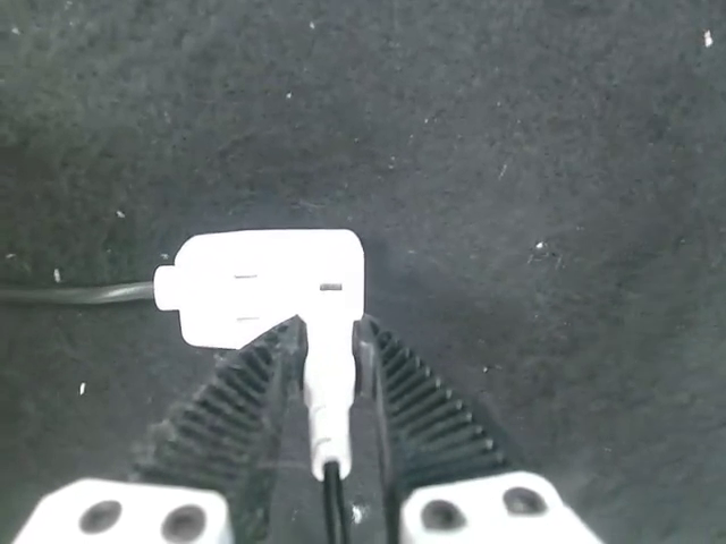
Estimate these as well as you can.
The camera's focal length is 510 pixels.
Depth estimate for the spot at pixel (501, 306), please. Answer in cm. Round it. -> Its depth is about 14cm.
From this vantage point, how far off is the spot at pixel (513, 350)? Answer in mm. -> It's roughly 144mm from the lens.
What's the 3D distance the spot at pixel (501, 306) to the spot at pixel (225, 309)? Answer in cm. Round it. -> Estimated: 7cm.
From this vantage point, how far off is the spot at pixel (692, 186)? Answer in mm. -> About 123mm from the camera.
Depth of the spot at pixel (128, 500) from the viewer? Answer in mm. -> The depth is 74mm.
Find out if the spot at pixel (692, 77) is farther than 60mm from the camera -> yep
